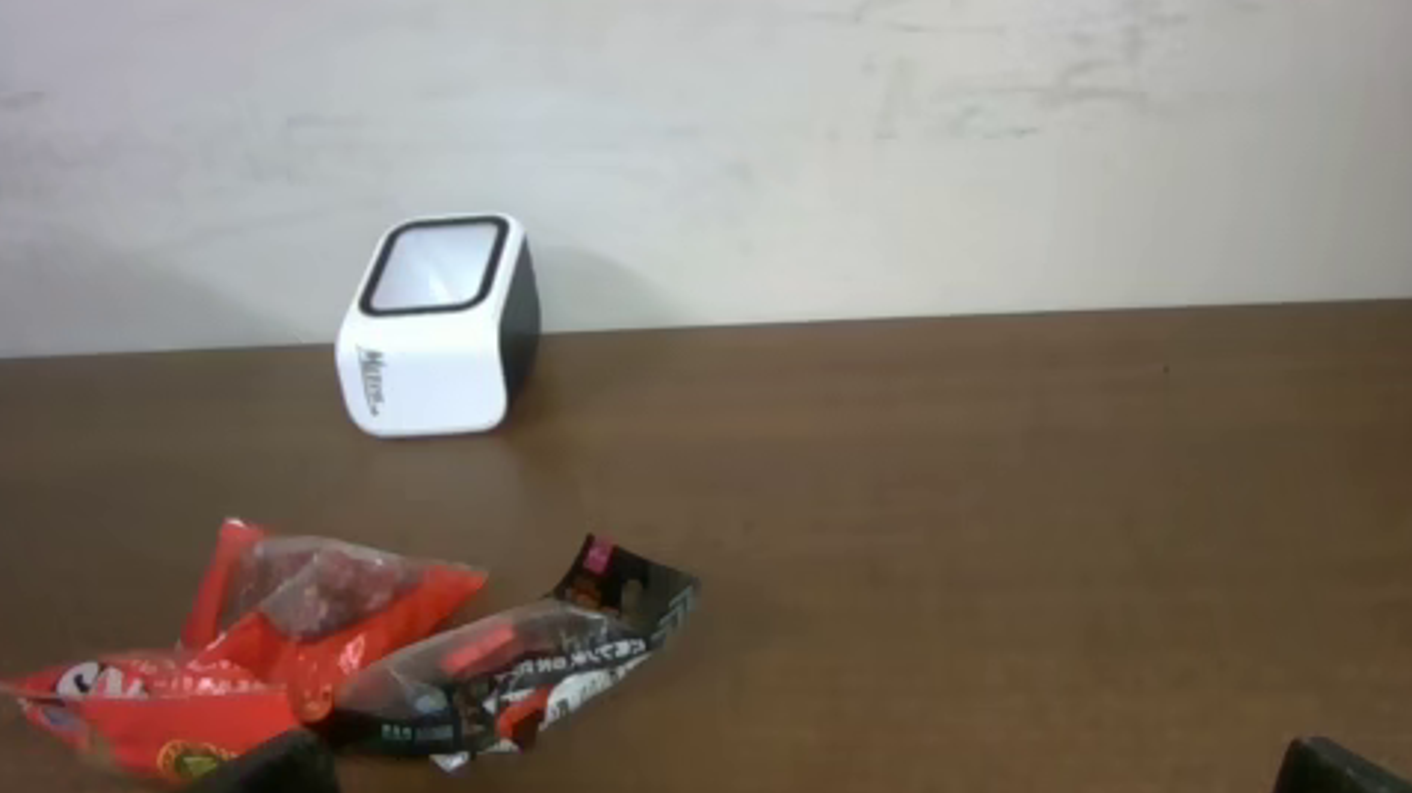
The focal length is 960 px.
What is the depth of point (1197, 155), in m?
0.560
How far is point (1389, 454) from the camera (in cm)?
44.2
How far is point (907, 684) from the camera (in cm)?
33.9
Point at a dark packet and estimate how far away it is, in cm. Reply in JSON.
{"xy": [463, 699], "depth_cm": 31.0}
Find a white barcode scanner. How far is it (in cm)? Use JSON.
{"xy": [436, 347], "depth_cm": 50.4}
